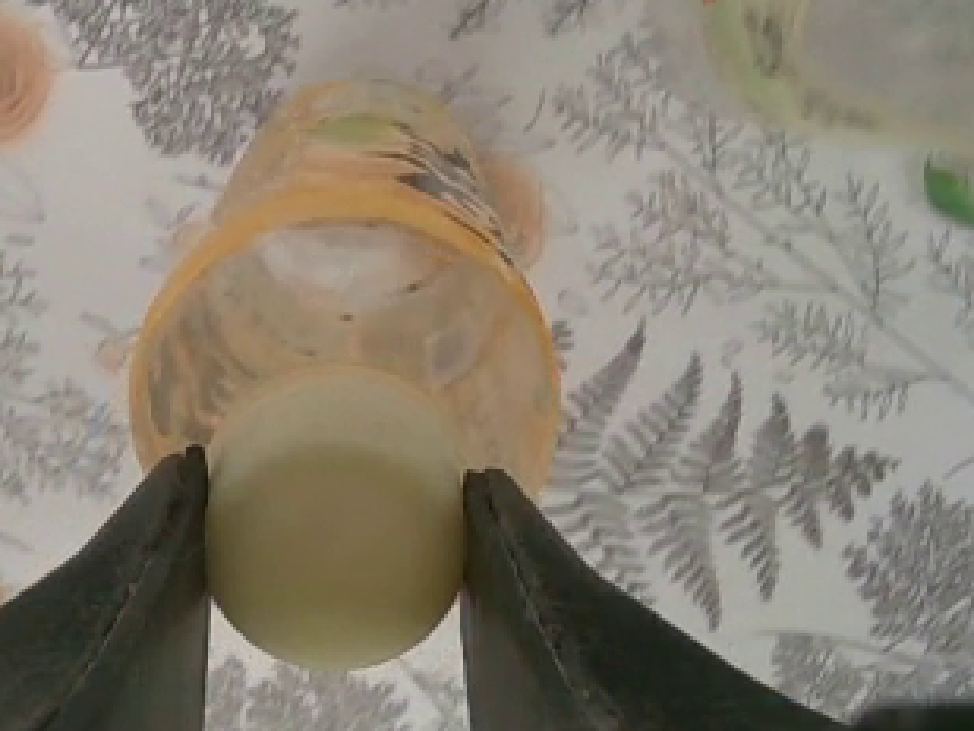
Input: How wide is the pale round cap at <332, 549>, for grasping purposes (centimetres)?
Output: 2.5 centimetres
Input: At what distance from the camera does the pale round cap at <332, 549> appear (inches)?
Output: 5.4 inches
